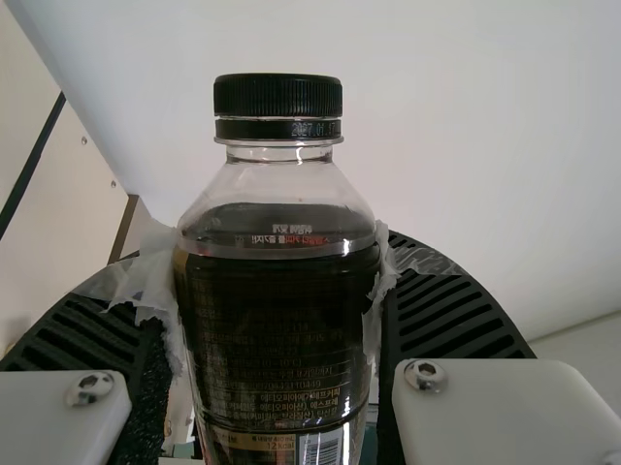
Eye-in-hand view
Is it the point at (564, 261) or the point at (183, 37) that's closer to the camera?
The point at (183, 37).

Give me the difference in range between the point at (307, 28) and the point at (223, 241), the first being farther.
39.5 centimetres.

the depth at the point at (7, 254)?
52.7 centimetres.

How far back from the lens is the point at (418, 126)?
60.8 centimetres.

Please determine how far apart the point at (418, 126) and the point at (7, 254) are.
63.9 centimetres.

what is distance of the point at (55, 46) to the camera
55.3 centimetres.

